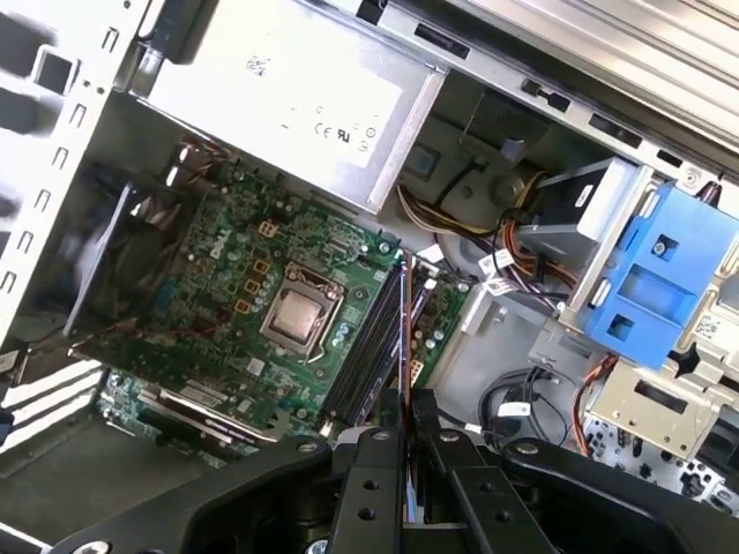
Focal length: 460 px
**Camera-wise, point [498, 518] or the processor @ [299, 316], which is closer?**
Point [498, 518].

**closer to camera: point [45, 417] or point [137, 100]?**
Point [137, 100].

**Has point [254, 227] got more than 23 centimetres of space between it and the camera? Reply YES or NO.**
YES.

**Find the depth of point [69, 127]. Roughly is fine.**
21 centimetres.

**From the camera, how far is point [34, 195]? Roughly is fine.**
22 centimetres.

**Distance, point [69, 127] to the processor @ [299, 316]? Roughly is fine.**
21 centimetres.

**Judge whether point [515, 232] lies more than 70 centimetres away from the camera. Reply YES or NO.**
NO.

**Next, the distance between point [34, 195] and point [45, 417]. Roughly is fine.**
20 centimetres.

